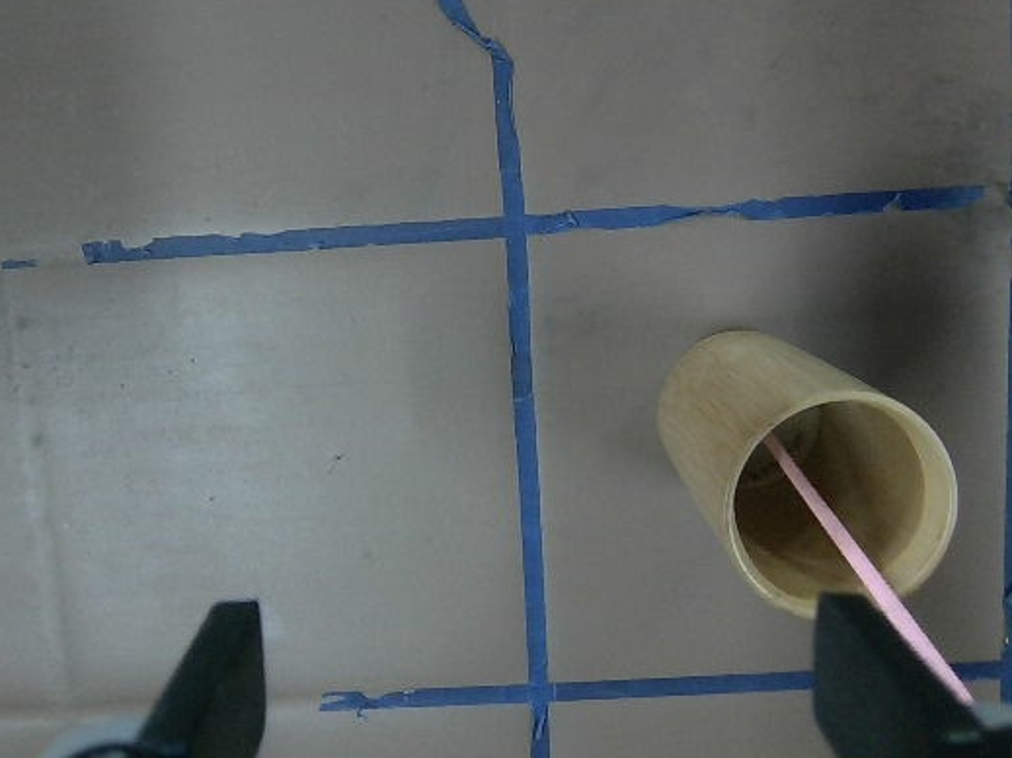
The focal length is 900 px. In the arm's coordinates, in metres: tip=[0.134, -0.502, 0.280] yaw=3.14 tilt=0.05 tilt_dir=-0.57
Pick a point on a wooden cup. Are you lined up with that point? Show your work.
Wooden cup: at (876, 460)
Going straight down, the gripper lands at: (515, 371)
Offset right in the picture ~ 0.144 m
Offset up in the picture ~ -0.027 m
Picture right, in the arm's axes = (cos(yaw), sin(yaw)) = (cos(3.14), sin(3.14)) = (-1.000, 0.002)
Picture up, in the arm's axes = (-sin(yaw), cos(yaw)) = (-0.002, -1.000)
Move = offset right * picture right + offset up * picture up = 0.144 * (-1.000, 0.002) + (-0.027) * (-0.002, -1.000) = (-0.144, 0.027) m
Target = tip + move = (0.134, -0.502) + (-0.144, 0.027) = (-0.010, -0.475) m
Length of the move = sqrt((-0.144)**2 + 0.027**2) = 0.147 m
Lined up (within 0.02 m)? 0.147 >= 0.02, so no
